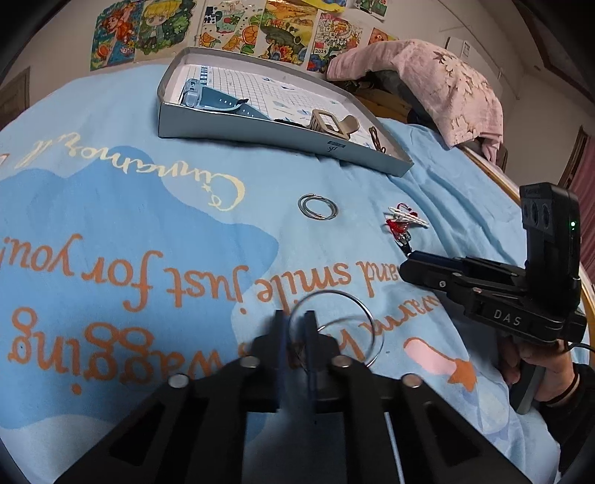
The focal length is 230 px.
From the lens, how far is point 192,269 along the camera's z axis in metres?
0.109

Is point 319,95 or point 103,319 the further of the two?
point 319,95

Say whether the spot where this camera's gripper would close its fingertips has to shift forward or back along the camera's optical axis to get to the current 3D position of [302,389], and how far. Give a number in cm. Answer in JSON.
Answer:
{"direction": "back", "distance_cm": 3.4}

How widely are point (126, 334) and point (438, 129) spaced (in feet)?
2.275

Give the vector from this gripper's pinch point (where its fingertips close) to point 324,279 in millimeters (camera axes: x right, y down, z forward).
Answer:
(19, -23, 11)

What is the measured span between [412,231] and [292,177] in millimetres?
129

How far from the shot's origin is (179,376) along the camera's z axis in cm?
6.5

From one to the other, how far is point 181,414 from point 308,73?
4.279ft

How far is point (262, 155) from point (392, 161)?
0.187 metres

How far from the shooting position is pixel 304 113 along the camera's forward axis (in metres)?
0.286

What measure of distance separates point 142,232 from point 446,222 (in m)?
0.295

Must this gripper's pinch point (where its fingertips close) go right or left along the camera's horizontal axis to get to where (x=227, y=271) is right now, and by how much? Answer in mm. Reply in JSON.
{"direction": "left", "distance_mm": 36}

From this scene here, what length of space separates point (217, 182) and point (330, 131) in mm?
148

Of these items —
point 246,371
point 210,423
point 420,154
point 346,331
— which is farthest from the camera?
point 420,154

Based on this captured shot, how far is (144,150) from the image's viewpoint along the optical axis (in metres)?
0.143

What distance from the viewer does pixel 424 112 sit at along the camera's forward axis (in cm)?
50.4

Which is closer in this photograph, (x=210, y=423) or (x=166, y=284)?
(x=210, y=423)

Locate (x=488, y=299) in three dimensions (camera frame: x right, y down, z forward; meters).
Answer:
(0.129, 0.026, 0.109)

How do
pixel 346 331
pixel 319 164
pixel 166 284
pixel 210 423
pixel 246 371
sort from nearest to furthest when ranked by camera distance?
pixel 210 423
pixel 246 371
pixel 166 284
pixel 346 331
pixel 319 164

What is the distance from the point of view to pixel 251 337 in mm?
105

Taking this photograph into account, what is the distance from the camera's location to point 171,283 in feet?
0.328

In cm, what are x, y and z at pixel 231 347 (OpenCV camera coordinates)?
(-2.9, 4.1, 9.9)

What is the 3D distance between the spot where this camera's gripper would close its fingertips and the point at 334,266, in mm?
46

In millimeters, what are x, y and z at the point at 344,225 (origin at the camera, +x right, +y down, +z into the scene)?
(40, -27, 180)

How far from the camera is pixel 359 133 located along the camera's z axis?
0.340 metres

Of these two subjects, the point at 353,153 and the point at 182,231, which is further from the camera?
the point at 353,153

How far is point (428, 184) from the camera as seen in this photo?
0.306 metres
